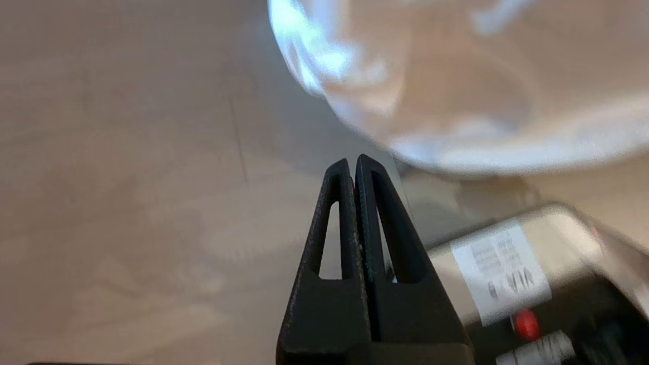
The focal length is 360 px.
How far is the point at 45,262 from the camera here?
650 mm

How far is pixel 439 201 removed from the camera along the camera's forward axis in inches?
28.84

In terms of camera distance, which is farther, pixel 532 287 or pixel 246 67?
pixel 246 67

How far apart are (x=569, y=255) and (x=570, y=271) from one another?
21mm

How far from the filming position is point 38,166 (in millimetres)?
694

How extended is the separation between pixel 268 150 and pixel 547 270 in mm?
520

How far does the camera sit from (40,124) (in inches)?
28.35

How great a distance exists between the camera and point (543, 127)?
1.372 feet

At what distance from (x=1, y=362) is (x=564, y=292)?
0.886 m

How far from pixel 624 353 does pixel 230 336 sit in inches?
23.07

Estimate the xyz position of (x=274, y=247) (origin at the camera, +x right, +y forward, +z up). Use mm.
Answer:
(-95, 686, -123)

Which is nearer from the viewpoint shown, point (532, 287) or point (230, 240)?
point (532, 287)

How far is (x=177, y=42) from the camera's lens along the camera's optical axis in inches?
31.66

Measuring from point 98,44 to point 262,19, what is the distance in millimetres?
366

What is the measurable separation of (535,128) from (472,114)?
0.104 meters

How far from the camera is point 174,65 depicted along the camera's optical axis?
30.94 inches

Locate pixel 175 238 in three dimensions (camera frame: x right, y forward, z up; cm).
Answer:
(-28.0, 67.7, -10.6)

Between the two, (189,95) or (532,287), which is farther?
(189,95)

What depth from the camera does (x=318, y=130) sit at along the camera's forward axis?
0.759 m

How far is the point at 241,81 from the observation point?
0.786 meters

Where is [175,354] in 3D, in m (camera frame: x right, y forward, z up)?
(-0.266, 0.638, -0.308)
